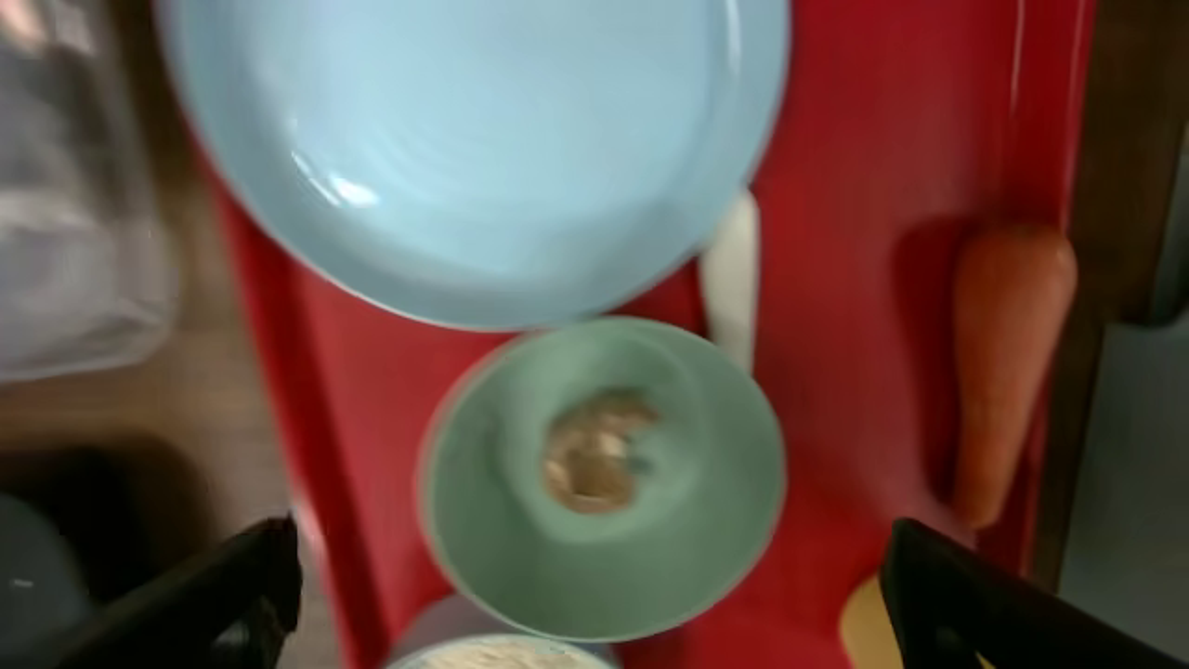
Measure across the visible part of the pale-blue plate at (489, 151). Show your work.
Real size ≈ 17.1 cm
Opposite edges: (216, 164), (755, 164)
Size in pixels = 755 - 216 = 539 px
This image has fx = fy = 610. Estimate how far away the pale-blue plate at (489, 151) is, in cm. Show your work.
Depth = focal length * real size / size in pixels = 610 * 17.1 / 539 = 19.4 cm
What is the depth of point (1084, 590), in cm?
28.4
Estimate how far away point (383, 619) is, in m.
0.257
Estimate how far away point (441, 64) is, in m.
0.198
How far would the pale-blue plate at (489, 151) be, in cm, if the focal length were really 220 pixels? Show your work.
Depth = focal length * real size / size in pixels = 220 * 17.1 / 539 = 7.0 cm
